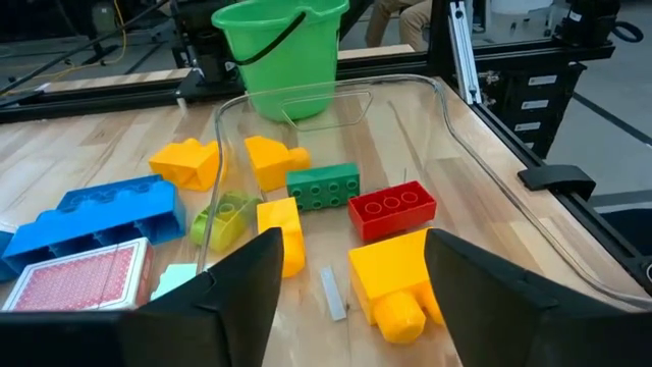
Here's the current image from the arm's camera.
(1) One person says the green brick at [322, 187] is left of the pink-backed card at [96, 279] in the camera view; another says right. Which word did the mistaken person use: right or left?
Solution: Left.
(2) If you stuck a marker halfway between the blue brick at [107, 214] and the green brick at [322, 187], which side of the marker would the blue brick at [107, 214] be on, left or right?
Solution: Left.
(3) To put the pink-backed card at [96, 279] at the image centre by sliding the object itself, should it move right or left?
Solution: Right.
